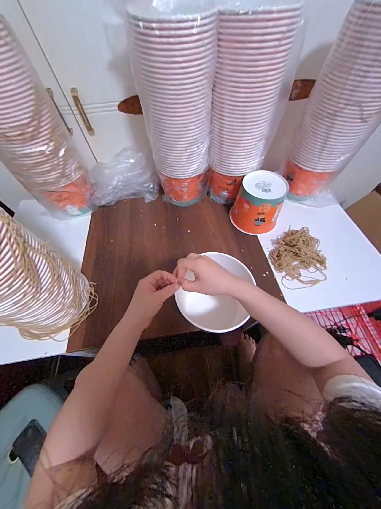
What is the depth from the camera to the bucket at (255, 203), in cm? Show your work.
Opposite edges: (270, 171), (246, 234)
Actual span across the line of sight: about 21.2 cm
Apparent span = sqrt((270 - 246)^2 + (234 - 171)^2) = 67 px
Focal length: about 180 px
Distance = focal length * actual span / apparent span = 180 * 21.2 / 67 = 57.0 cm
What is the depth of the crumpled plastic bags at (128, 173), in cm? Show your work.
Opposite edges: (90, 176), (157, 176)
Actual span across the line of sight: about 23.9 cm
Apparent span = 157 - 90 = 67 px
Distance = focal length * actual span / apparent span = 180 * 23.9 / 67 = 64.2 cm
